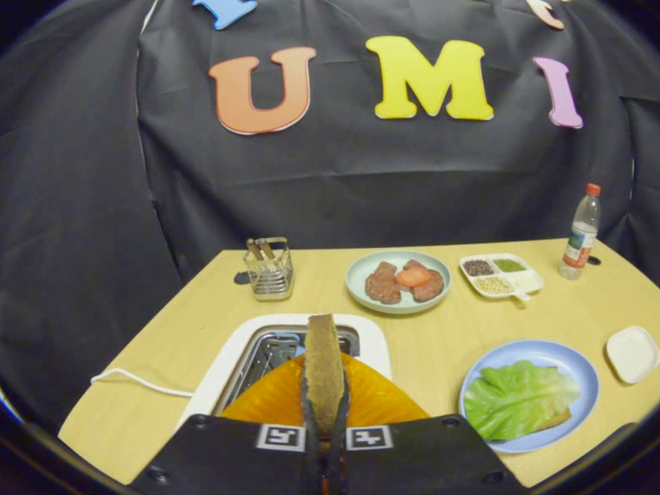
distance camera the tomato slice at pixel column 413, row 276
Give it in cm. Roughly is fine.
About 50 centimetres.

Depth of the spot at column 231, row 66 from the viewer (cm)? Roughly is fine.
About 59 centimetres.

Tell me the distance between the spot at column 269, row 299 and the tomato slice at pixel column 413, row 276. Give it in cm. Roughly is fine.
About 28 centimetres.

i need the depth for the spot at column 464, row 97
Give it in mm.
About 581 millimetres.

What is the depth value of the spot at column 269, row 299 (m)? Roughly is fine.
About 0.50 metres.

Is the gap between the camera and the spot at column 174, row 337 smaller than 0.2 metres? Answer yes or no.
No.

